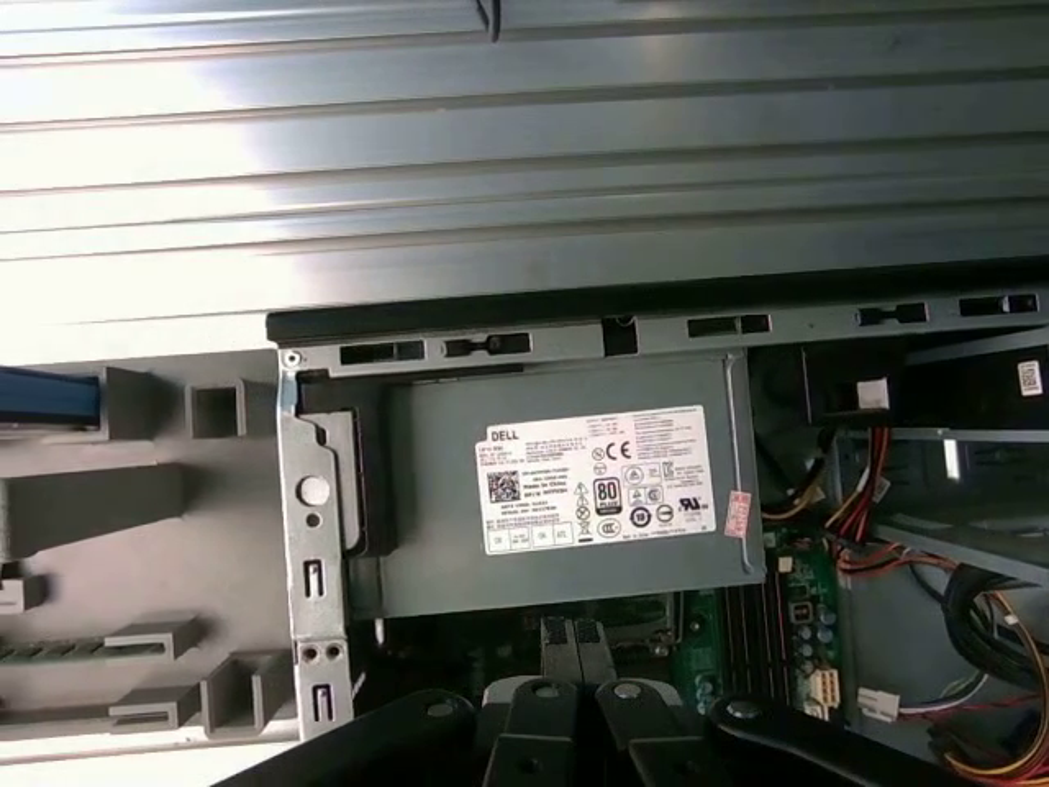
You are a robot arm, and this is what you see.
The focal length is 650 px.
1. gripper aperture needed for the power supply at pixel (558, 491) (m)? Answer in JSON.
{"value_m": 0.077}
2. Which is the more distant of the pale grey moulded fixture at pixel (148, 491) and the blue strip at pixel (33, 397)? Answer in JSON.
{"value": "pale grey moulded fixture"}
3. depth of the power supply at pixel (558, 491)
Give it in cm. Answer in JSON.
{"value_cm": 21.7}
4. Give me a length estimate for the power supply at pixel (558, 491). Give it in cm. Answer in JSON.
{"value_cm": 12.1}
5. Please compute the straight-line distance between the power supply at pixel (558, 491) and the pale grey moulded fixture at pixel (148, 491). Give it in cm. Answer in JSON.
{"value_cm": 23.3}
